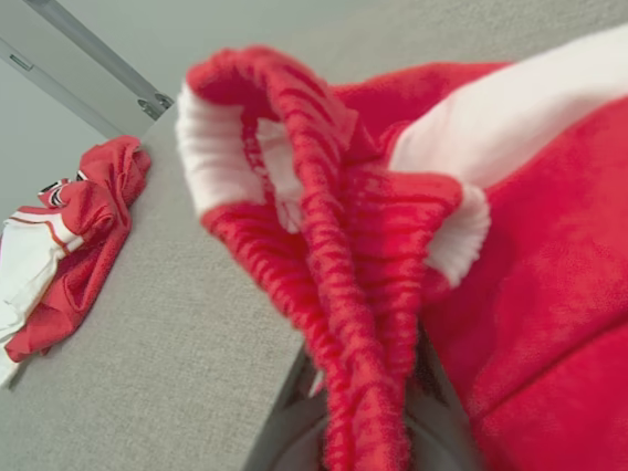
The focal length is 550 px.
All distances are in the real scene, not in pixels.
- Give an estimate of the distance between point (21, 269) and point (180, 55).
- Around 69.5 centimetres.
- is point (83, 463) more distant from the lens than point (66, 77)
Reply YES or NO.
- NO
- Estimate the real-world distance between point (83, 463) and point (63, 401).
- Around 6.5 centimetres.
